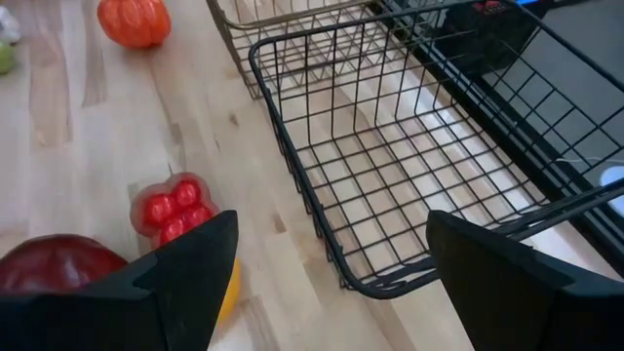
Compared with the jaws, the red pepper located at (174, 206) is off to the left.
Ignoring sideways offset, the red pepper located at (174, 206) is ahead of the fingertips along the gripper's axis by 11.5 cm.
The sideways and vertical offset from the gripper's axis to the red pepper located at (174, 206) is 11.2 cm to the left and 4.9 cm down.
